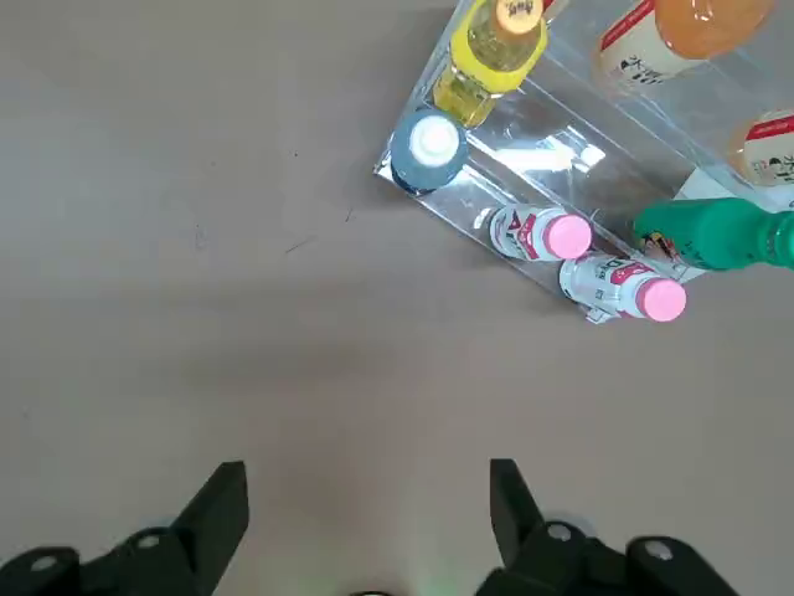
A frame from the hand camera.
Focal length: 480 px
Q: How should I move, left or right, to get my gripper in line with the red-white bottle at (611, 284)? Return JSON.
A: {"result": "right"}
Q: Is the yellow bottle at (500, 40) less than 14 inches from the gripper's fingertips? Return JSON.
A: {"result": true}
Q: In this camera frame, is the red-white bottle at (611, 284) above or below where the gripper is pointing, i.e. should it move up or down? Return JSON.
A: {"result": "up"}
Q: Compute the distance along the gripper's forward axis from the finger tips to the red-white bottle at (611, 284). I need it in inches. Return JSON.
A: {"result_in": 13.5}
